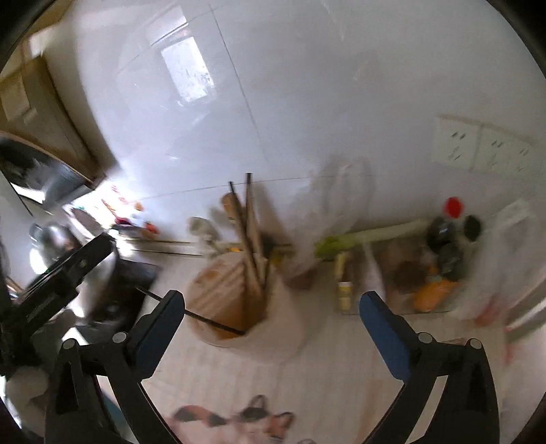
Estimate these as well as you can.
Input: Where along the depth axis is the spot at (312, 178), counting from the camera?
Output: About 0.332 meters
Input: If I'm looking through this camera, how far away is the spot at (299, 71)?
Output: About 0.204 meters
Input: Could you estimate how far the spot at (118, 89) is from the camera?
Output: About 0.238 meters
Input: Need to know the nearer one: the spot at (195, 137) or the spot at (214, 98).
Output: The spot at (214, 98)
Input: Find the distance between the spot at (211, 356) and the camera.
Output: About 0.395 meters
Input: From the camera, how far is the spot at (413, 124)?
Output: About 0.213 meters
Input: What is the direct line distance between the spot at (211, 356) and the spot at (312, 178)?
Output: About 0.418 meters
